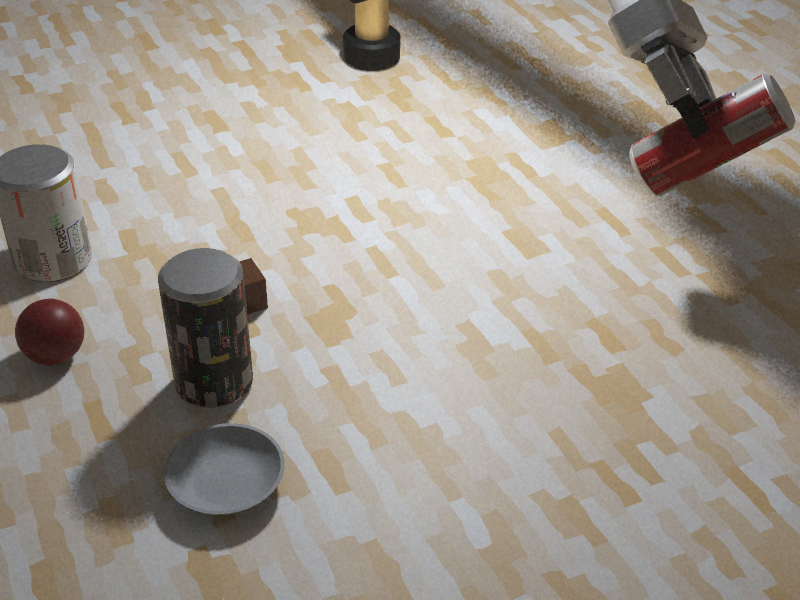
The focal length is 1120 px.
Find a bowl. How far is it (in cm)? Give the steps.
Position in the image: (224, 468)
Edges: (164, 469), (283, 469)
Size in the image = 283 − 164 = 119 px
Physical size ≈ 9.1 cm
Distance from the camera = focal length × physical size / size in the image = 1120 × 9.1 / 119 = 85.6 cm
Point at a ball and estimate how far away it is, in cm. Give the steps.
Position in the image: (49, 331)
Edges: (15, 332), (83, 332)
Size in the image = 83 − 15 = 68 px
Physical size ≈ 5.5 cm
Distance from the camera = focal length × physical size / size in the image = 1120 × 5.5 / 68 = 90.6 cm
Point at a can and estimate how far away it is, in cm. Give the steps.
Position in the image: (724, 140)
Edges: (636, 174), (785, 97)
Size in the image = √((785 − 636)² + (174 − 97)²) = 168 px
Physical size ≈ 13.7 cm
Distance from the camera = focal length × physical size / size in the image = 1120 × 13.7 / 168 = 91.3 cm
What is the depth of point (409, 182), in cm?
118.9
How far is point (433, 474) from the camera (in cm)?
87.7
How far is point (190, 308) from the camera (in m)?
0.855
